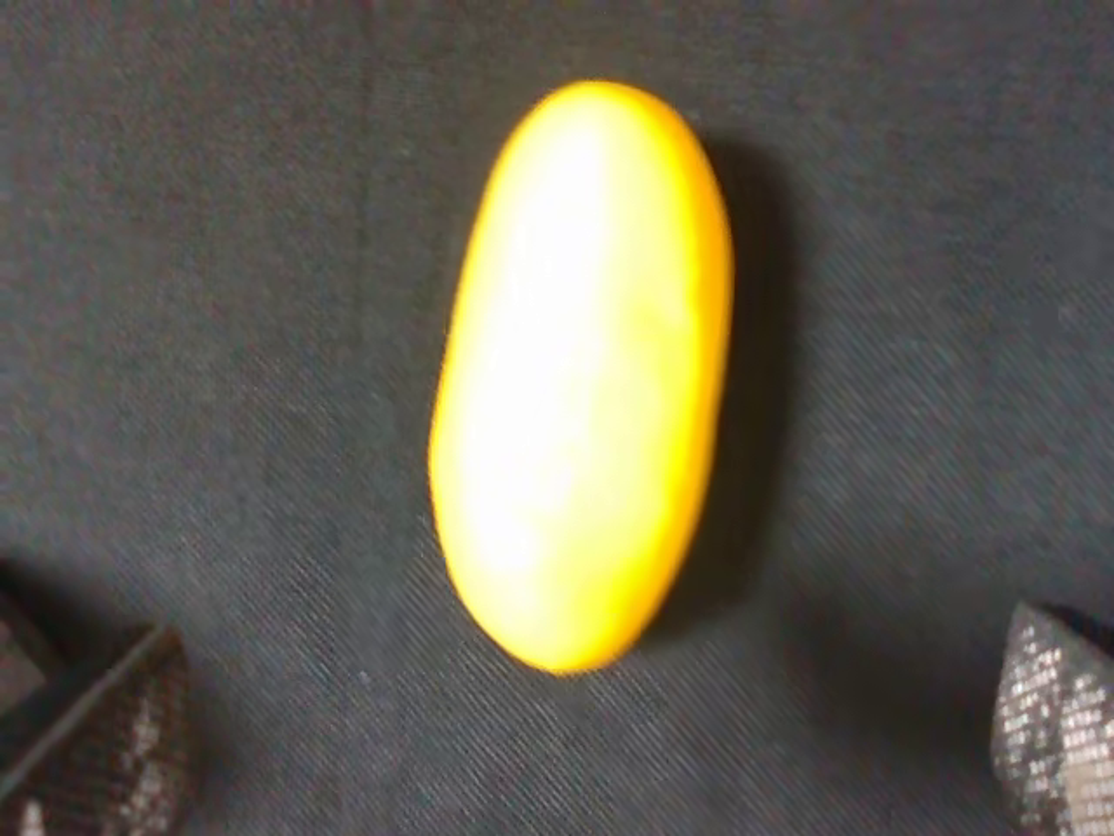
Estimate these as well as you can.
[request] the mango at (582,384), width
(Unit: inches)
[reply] Just about 2.3 inches.
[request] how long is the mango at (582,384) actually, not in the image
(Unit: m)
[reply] About 0.115 metres.
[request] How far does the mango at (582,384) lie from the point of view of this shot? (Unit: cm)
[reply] I'd say 19.7 centimetres.
